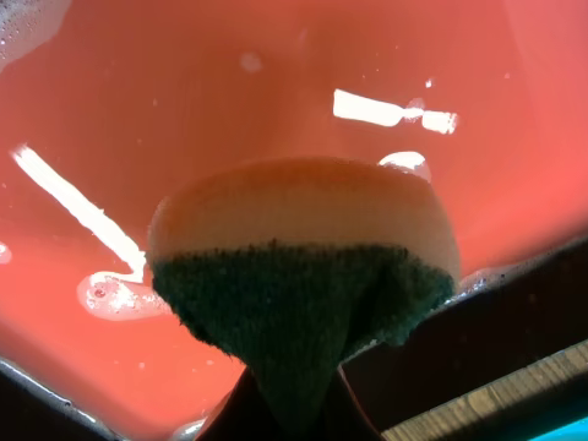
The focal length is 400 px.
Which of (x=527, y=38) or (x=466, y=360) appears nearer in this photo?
(x=527, y=38)

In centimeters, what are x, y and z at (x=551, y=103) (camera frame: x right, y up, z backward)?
(8.2, 3.7, -12.7)

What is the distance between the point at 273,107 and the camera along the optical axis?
0.12m

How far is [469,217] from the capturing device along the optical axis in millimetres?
146

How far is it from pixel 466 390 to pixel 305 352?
0.10 meters

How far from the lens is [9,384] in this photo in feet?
0.54

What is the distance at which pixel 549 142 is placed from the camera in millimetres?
133

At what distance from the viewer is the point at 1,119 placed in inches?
4.65

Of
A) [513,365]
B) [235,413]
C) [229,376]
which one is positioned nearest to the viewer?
[235,413]

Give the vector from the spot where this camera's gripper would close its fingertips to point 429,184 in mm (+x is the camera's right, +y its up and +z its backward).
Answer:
(49, 47, -44)

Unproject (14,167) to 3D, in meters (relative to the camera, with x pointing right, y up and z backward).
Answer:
(-0.090, 0.017, -0.126)

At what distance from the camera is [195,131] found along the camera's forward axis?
4.91 inches

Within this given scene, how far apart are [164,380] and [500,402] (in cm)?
17.7

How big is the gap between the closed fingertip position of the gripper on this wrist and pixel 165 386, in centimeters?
11.1

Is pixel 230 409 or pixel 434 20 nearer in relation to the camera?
pixel 230 409

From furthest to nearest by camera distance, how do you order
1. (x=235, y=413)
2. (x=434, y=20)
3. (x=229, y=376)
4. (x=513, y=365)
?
(x=229, y=376)
(x=513, y=365)
(x=434, y=20)
(x=235, y=413)

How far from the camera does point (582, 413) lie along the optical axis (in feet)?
0.67

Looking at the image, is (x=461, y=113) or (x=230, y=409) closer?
(x=230, y=409)

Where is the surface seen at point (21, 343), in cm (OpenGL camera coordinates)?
(-11.2, -5.1, -16.2)

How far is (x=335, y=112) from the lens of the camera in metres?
0.12

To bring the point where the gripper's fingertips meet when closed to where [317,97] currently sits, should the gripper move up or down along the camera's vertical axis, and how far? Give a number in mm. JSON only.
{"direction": "up", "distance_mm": 72}

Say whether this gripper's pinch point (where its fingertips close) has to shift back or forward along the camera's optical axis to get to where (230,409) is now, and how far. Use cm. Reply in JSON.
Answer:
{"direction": "back", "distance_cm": 3.2}

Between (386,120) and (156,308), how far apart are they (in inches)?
4.42

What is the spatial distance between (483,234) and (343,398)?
10.8 cm

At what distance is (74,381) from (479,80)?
0.20 meters

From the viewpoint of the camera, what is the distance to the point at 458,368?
0.485 feet
